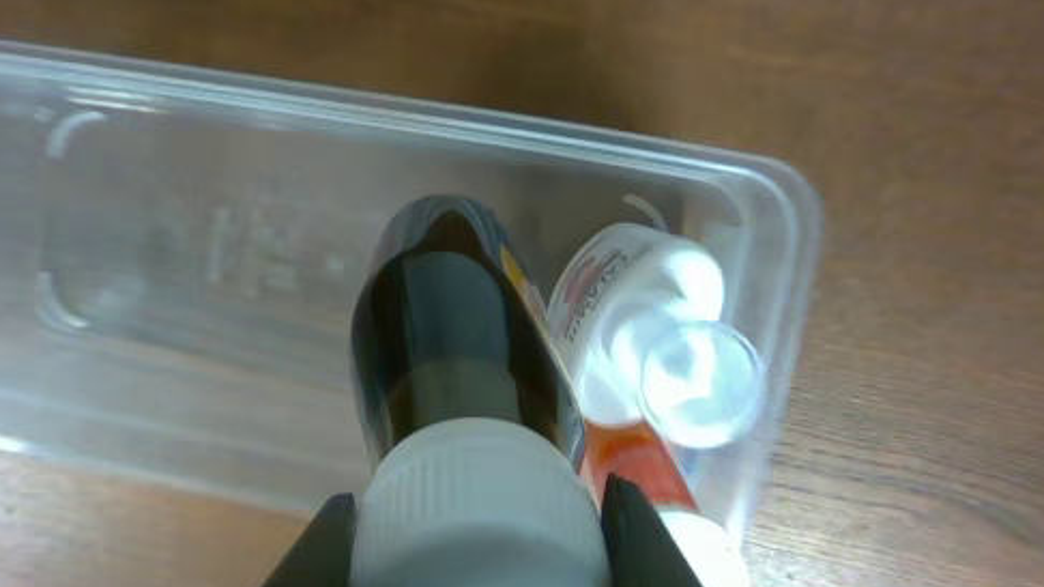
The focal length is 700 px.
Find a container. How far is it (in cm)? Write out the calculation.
Pixel: (91, 222)
Edges: (260, 505), (322, 88)
Apparent size = sqrt((322 - 260)^2 + (505 - 88)^2) = 422 px
Real size: about 19.9 cm
Depth = focal length * real size / apparent size = 700 * 19.9 / 422 = 33.0 cm
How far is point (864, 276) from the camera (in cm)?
29.4
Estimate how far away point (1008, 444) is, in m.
0.298
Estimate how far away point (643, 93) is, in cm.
29.4
